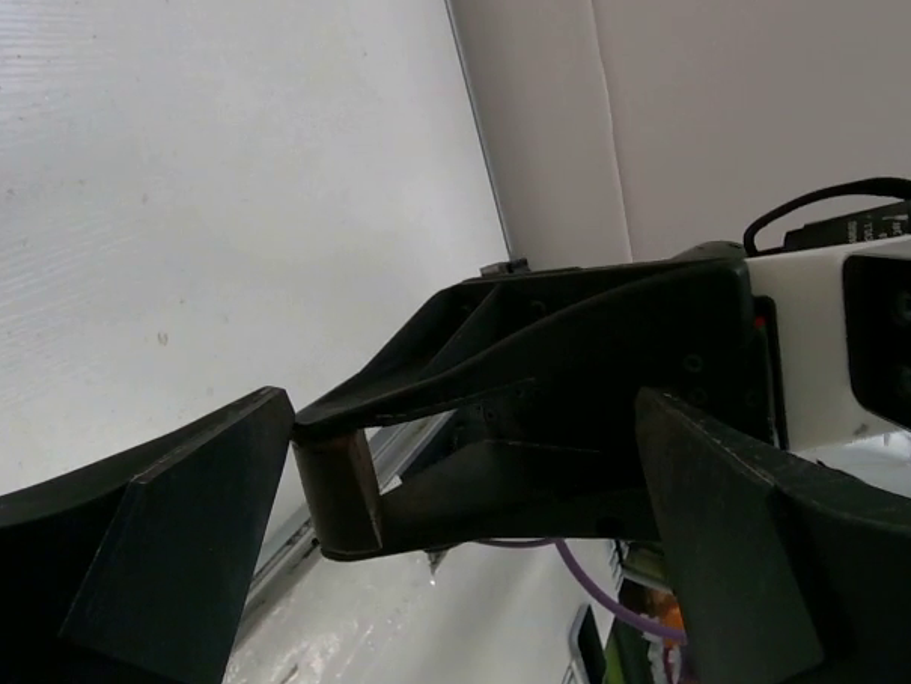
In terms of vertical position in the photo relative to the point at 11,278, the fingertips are further down.
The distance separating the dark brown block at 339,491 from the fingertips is 3.9 centimetres.
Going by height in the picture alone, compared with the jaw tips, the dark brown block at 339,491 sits lower.
